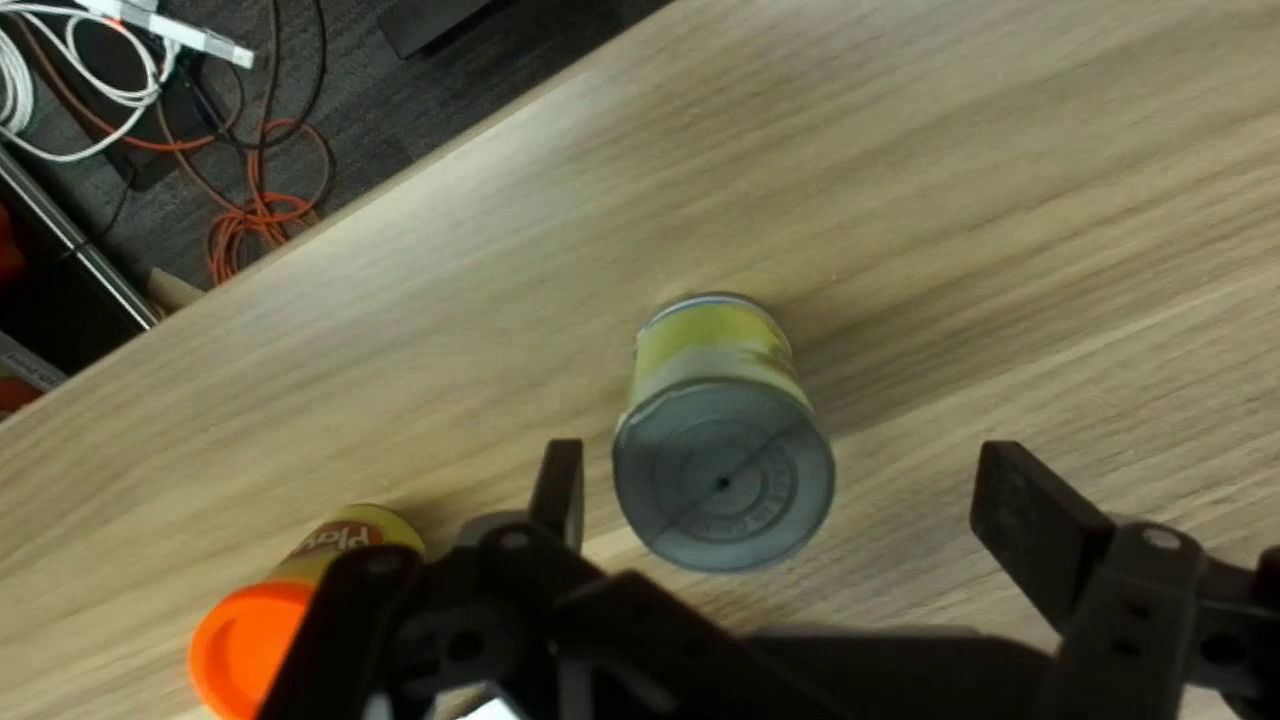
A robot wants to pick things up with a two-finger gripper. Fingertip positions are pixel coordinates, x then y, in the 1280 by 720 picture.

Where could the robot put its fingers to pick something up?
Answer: [[582, 426], [864, 415]]

